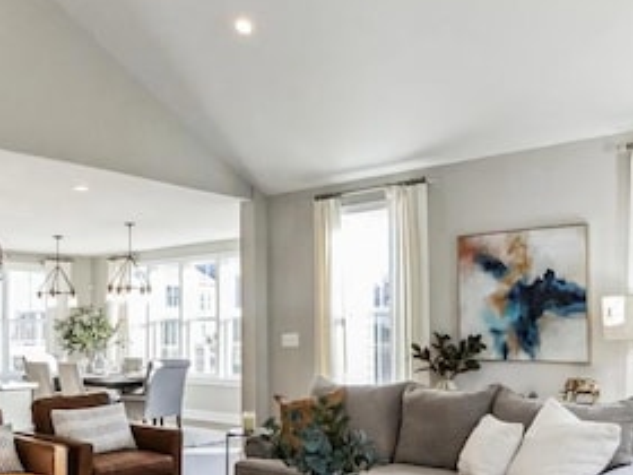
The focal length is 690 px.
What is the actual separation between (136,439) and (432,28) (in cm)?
338

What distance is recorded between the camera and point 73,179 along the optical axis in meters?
5.59

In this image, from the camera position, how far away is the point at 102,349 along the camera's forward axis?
981 centimetres

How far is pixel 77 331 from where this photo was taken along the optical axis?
9.39 meters

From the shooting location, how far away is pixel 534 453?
11.4 ft

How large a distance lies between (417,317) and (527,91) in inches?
77.3

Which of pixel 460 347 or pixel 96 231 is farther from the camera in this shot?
pixel 96 231

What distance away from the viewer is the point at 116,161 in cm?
537

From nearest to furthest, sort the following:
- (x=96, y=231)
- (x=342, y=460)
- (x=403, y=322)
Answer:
(x=342, y=460) < (x=403, y=322) < (x=96, y=231)

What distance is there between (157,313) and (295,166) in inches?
197

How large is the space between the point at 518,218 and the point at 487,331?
897 millimetres

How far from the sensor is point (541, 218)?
5.30 metres

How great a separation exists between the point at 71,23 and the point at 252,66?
1.35 meters

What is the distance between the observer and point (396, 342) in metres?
5.83

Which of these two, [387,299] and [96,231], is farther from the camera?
[96,231]

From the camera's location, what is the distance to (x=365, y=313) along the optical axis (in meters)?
6.30

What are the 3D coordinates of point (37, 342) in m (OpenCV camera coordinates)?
(-4.37, 1.66, 10.52)

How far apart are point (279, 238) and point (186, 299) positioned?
3631 mm

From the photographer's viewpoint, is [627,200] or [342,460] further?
[627,200]

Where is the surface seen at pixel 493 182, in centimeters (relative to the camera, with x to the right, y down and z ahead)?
(138, -41, 560)

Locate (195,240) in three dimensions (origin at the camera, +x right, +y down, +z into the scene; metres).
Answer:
(-1.70, 0.08, 9.63)

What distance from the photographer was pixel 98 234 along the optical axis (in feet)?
28.8

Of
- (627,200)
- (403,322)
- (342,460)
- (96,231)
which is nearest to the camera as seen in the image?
(342,460)
